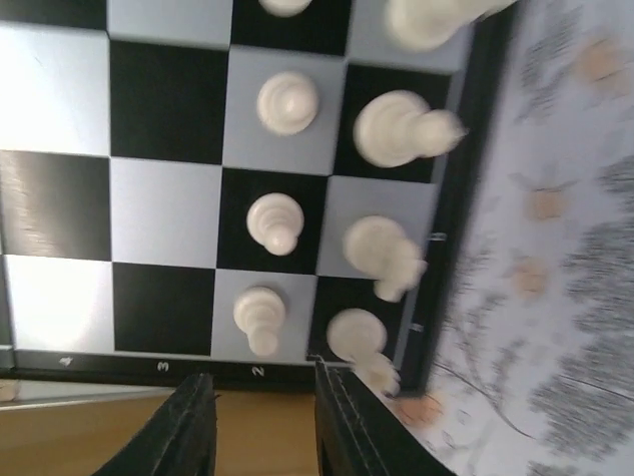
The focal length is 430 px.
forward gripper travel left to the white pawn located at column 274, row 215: 4.2 centimetres
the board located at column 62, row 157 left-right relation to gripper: left
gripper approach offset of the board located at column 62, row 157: 4.6 centimetres
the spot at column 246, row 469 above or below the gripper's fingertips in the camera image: below
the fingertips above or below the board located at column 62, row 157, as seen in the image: below
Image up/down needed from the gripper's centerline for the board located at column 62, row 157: up
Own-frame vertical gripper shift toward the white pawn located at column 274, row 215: up
